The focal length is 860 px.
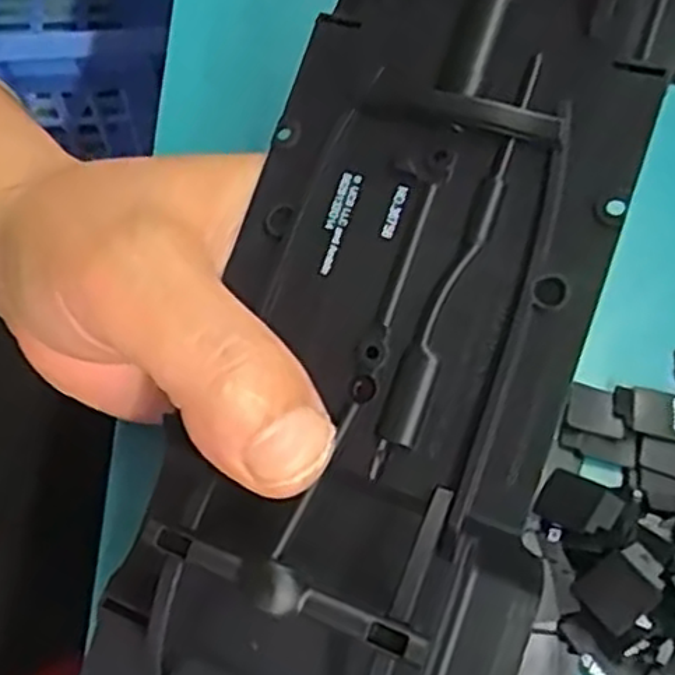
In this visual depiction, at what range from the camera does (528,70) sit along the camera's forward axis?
16.5 cm

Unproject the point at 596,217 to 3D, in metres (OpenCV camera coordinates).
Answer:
(0.045, -0.021, 0.153)

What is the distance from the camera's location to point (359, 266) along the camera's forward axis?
0.538ft

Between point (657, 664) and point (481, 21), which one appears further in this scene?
point (657, 664)

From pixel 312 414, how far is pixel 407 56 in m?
0.073

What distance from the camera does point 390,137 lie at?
6.52 inches

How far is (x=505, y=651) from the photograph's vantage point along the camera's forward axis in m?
0.161

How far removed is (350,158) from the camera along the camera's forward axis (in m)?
0.167

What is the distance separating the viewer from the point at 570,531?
0.213 m

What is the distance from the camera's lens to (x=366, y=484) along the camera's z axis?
0.517ft

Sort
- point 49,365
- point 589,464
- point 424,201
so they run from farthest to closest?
point 589,464
point 49,365
point 424,201

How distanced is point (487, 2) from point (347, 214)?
1.86 inches

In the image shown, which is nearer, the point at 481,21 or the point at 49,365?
the point at 481,21

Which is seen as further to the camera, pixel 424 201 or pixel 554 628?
pixel 554 628

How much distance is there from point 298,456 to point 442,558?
0.110 ft

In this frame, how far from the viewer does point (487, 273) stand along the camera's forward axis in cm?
15.5

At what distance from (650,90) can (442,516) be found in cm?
8.6

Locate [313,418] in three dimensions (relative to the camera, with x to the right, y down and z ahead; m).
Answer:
(-0.004, 0.014, 0.149)

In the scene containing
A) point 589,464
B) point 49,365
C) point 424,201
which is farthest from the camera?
point 589,464

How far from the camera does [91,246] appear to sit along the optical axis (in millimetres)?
150

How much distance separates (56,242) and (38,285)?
0.010 meters

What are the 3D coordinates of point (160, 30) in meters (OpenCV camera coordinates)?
(-0.255, -0.441, 1.198)
